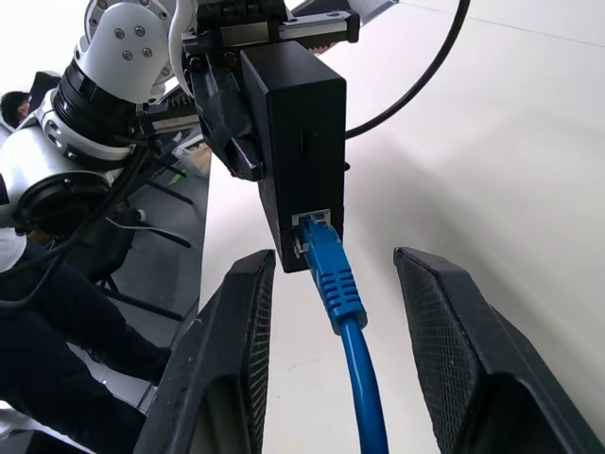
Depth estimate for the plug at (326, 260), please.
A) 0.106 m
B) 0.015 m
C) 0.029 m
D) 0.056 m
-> A)
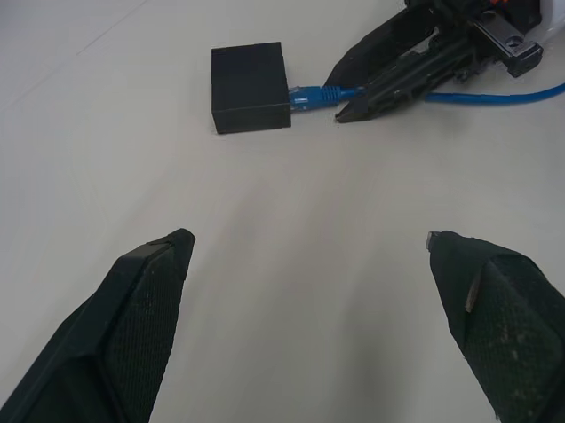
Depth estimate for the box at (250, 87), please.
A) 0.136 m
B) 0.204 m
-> B)
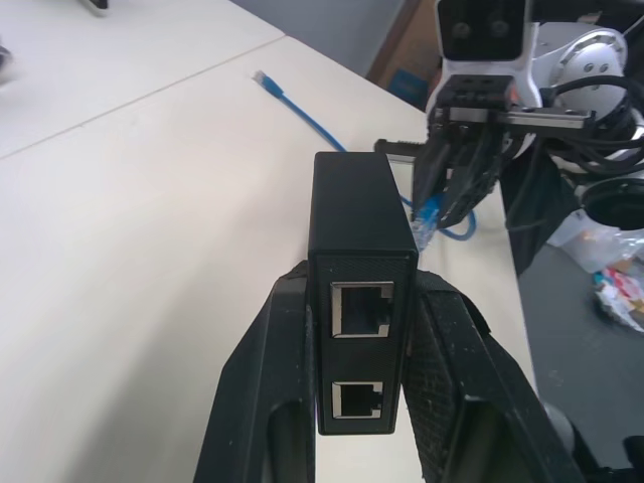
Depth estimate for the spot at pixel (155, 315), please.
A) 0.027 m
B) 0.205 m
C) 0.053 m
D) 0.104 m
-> B)
